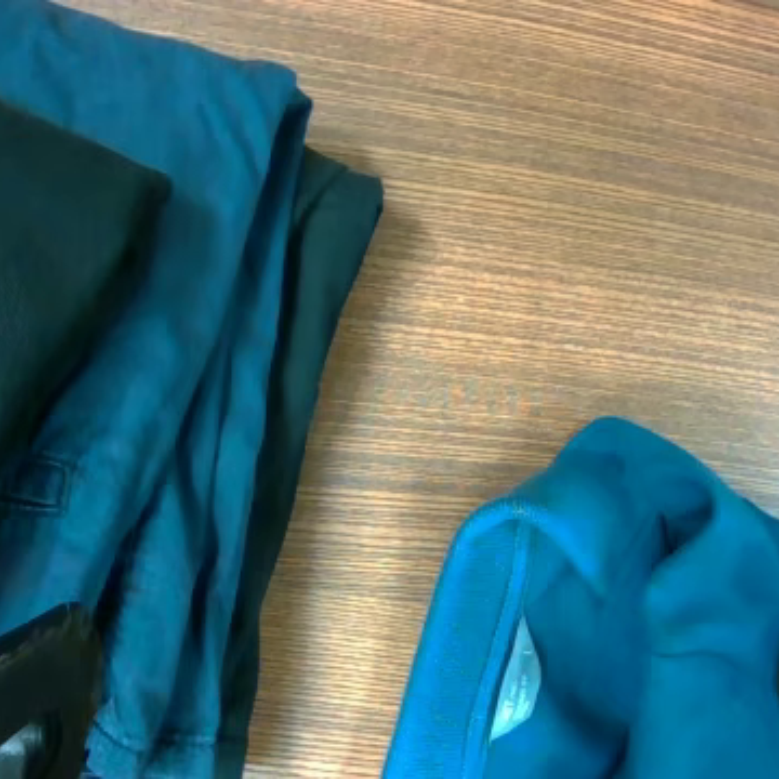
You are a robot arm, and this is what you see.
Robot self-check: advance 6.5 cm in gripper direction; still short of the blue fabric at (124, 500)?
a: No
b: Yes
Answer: b
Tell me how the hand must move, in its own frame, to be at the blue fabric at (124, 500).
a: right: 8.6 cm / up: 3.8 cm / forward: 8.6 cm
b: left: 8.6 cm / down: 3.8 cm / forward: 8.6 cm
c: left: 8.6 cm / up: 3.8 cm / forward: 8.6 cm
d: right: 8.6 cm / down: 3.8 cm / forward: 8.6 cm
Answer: b
